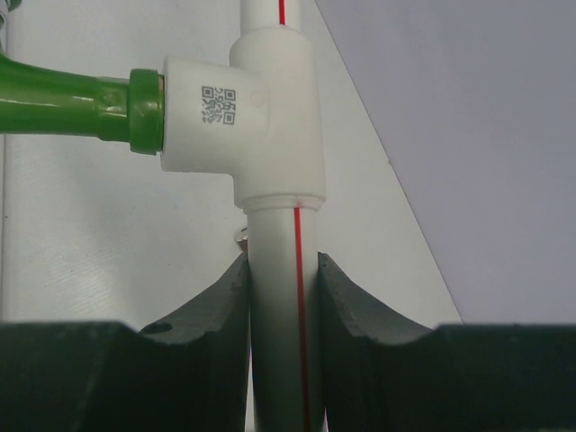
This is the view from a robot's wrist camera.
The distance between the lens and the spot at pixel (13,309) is 38.7 cm.
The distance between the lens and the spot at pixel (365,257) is 61.1 cm.
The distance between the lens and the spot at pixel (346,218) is 60.5 cm.
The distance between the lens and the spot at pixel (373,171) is 64.7 cm.
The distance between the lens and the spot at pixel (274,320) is 11.4 cm.
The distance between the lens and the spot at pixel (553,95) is 42.6 cm.
